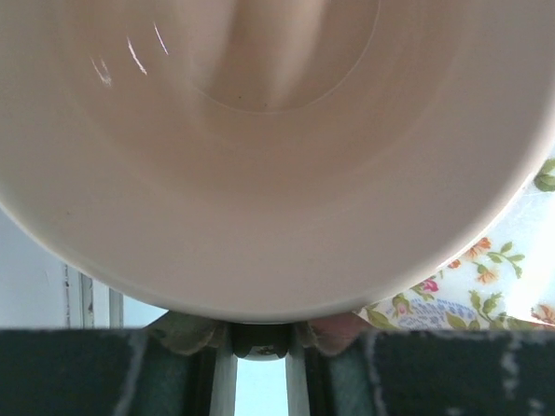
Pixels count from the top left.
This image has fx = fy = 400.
(1) Taking point [199, 214] as the closer one, how much farther is point [466, 289]? Answer in mm.
Solution: 48
(2) Work out how far point [442, 33] is from the camera's viewpoint. Answer in mm.
Solution: 110
(3) How far is point [125, 272] away from point [244, 309]? Answer in mm.
Solution: 27
(4) Which one is less deep in the scene, point [20, 257] or point [271, 232]?
Solution: point [271, 232]
(5) What distance separates point [244, 309] from the camera? Answer in mm.
Solution: 86
(6) Find the distance between point [125, 272] and the camera. Answer in mm.
Solution: 86
